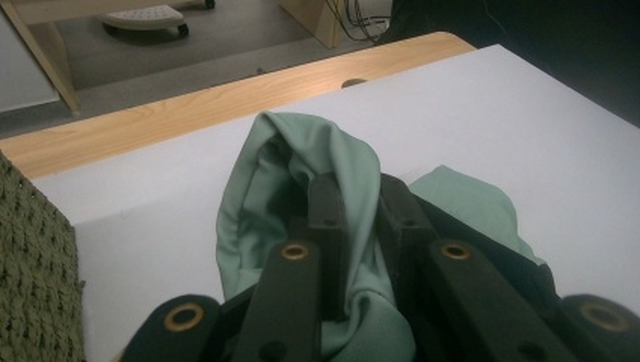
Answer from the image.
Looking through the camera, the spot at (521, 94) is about forty-two centimetres away.
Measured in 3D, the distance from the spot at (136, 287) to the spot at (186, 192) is nine centimetres.
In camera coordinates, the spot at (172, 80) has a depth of one hundred forty centimetres.
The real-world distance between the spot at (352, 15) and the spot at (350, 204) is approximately one hundred seventy-seven centimetres.
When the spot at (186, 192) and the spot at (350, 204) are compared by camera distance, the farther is the spot at (186, 192).
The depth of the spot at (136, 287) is twenty-three centimetres.
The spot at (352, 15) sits one hundred sixty-five centimetres from the camera.
